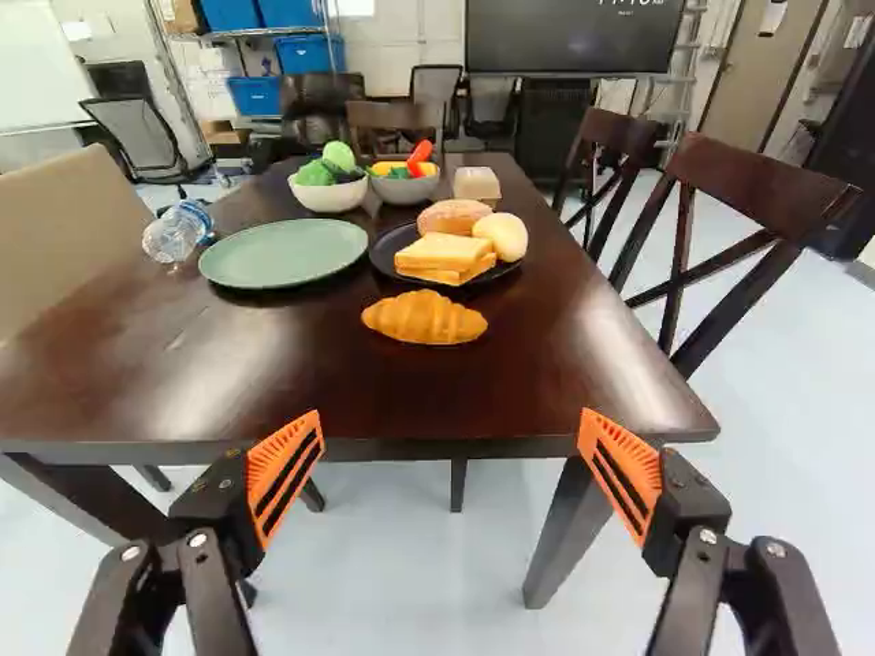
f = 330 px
What is the position of the croissant in inches, measured from the camera along the axes x right, y down, z forward?
Answer:
(-1.4, -1.1, 13.8)
Assuming the axes x right, y down, z forward, what is the location of the sandwich-like bread in inches relative to the camera?
Answer:
(0.2, -8.4, 21.7)
